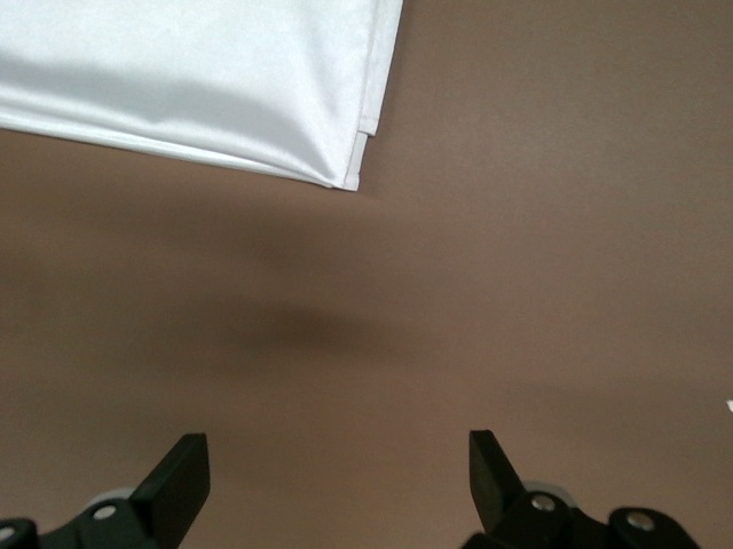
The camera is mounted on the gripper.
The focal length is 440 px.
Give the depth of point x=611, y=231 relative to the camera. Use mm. 298 millimetres
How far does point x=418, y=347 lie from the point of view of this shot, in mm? 323 millimetres
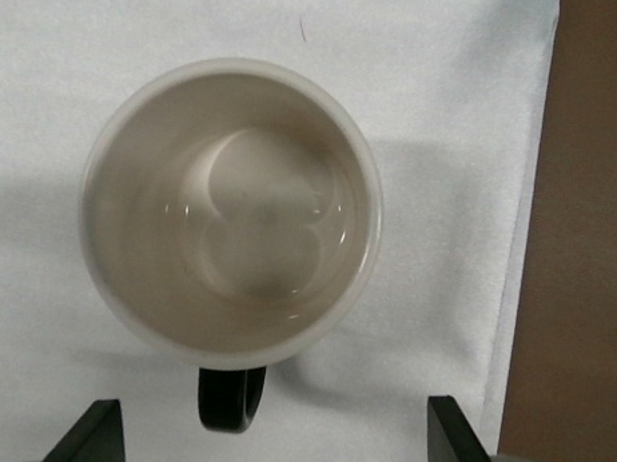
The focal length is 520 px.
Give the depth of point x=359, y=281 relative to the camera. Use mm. 233 millimetres
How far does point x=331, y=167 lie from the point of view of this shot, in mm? 237 millimetres
